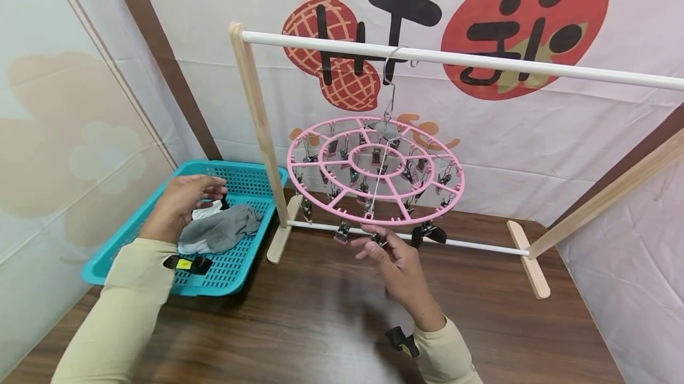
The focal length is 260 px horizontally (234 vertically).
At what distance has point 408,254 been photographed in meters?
0.338

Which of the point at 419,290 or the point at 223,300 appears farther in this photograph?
the point at 223,300

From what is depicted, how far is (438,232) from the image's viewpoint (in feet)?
1.401

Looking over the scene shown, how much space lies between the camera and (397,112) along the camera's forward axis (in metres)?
0.541

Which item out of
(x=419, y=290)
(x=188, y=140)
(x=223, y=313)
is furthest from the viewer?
(x=188, y=140)

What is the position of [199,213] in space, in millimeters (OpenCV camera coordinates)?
(-360, 57, 597)

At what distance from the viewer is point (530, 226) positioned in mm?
697

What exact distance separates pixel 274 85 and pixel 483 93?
400 mm

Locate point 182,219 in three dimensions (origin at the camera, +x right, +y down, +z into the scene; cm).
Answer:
(-25.6, 4.7, 38.2)

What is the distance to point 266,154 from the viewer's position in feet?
1.438

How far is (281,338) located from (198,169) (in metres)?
0.483

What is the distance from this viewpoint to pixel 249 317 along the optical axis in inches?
18.89

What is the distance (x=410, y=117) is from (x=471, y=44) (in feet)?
0.555

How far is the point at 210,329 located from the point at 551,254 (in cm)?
77.0

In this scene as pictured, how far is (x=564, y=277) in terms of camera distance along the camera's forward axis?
59.4 centimetres

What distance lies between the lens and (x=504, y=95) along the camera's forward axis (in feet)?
1.584

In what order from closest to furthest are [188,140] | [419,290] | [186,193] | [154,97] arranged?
[419,290] < [186,193] < [154,97] < [188,140]

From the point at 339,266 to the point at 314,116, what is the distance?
1.207ft

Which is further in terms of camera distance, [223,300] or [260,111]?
[223,300]

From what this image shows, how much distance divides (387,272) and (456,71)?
40.7 cm

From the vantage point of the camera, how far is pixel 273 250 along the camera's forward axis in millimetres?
579

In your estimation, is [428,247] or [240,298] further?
[428,247]

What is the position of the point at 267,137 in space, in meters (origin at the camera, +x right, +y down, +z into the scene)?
(-0.142, -0.097, 0.420)
